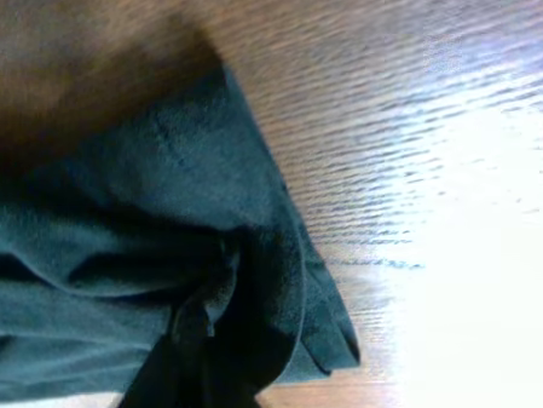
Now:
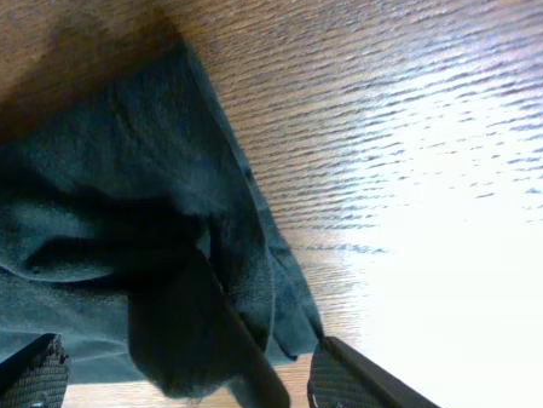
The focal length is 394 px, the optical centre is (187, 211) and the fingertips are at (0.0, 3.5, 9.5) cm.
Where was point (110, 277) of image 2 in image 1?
[148, 293]
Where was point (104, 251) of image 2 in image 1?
[143, 267]
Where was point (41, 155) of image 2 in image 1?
[83, 173]
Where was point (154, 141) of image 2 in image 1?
[193, 160]
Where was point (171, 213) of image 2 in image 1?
[207, 230]
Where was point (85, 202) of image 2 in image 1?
[124, 220]
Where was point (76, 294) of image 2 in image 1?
[120, 307]
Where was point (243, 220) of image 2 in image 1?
[279, 237]
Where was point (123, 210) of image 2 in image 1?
[162, 227]
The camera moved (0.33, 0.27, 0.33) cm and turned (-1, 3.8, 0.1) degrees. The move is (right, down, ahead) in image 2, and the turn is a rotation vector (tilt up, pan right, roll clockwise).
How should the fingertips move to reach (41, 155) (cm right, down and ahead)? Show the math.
Match in image 1: (83, 173)
Lens distortion: small
With the camera's turn undone = (83, 173) rotated by (1, -3.8, -0.1) degrees = (54, 165)
Disparity in x = 54 − 41 = 13 px
Pixels from centre = 54 − 187 = -133 px
Depth = (focal length × move right − pixels from centre × move ahead) ÷ disparity = (394 × 0.33 − (-133) × 0.33) ÷ 13 = (130.02 − (-43.89)) ÷ 13 = 173.91 ÷ 13 = 13.4 cm
Right of the camera = (x − centre x) × depth ÷ focal length = (41 − 187) × 13.4 ÷ 394 = -5.0 cm
Down from the camera = (y − centre y) × depth ÷ focal length = (155 − 211) × 13.4 ÷ 394 = -1.9 cm
Offset = (right, down, depth) − fingertips = (-5.0, -1.9, 13.4) − (0.0, 3.5, 9.5) = (-5.0, -5.4, 3.9) cm
Between the fingers? no
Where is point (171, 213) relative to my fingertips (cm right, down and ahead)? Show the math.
Match in image 1: (207, 230)
Lens distortion: small
With the camera's turn undone = (207, 230) rotated by (1, -3.8, -0.1) degrees = (181, 223)
Disparity in x = 181 − 171 = 10 px
Pixels from centre = 181 − 187 = -6 px
Depth = (focal length × move right − pixels from centre × move ahead) ÷ disparity = (394 × 0.33 − (-6) × 0.33) ÷ 10 = (130.02 − (-1.98)) ÷ 10 = 132 ÷ 10 = 13.2 cm
Right of the camera = (x − centre x) × depth ÷ focal length = (171 − 187) × 13.2 ÷ 394 = -0.5 cm
Down from the camera = (y − centre y) × depth ÷ focal length = (213 − 211) × 13.2 ÷ 394 = 0.1 cm
Offset = (right, down, depth) − fingertips = (-0.5, 0.1, 13.2) − (0.0, 3.5, 9.5) = (-0.5, -3.4, 3.7) cm
Between the fingers? no
